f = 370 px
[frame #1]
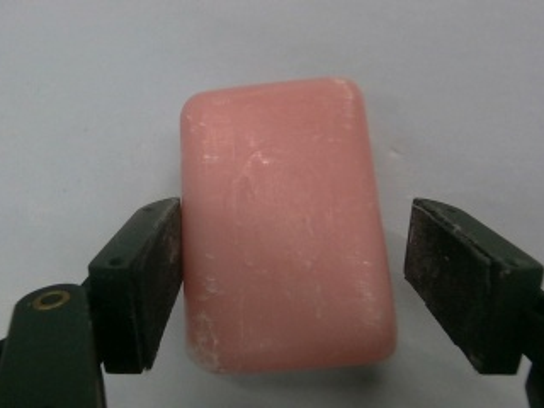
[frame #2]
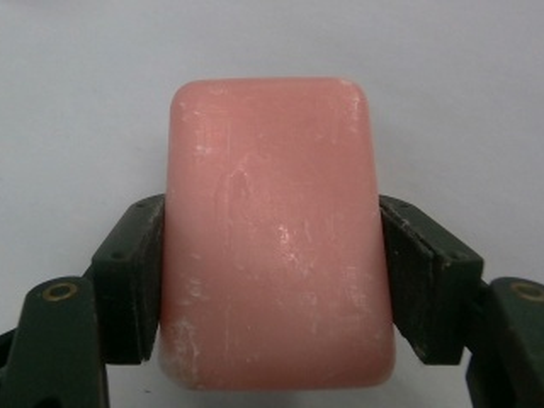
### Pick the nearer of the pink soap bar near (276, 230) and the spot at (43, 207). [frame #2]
The pink soap bar near (276, 230).

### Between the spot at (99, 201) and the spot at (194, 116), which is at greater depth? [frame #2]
The spot at (99, 201).

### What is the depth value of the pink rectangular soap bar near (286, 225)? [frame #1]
3.2 in.

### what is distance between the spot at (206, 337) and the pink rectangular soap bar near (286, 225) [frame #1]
1.1 in.

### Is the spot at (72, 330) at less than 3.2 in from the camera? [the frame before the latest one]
Yes.

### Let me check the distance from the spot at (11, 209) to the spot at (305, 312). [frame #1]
4.4 in.

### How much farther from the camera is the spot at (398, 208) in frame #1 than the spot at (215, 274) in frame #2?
1.7 in.

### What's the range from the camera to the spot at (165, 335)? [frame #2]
2.9 in.

